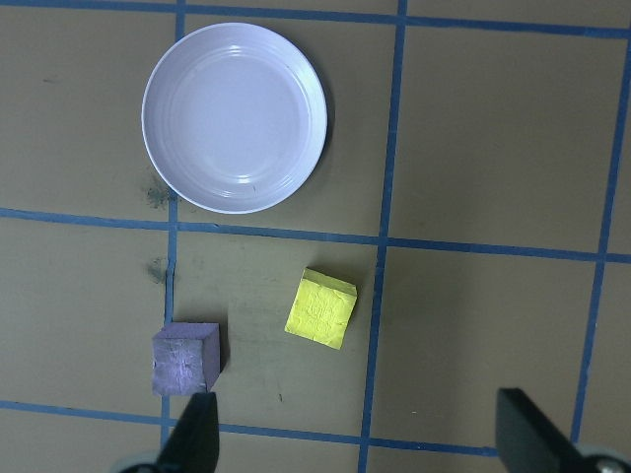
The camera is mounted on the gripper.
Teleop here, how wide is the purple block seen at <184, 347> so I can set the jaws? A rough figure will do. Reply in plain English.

Something like 0.07 m.

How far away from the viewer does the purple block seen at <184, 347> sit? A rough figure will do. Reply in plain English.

0.48 m from the camera.

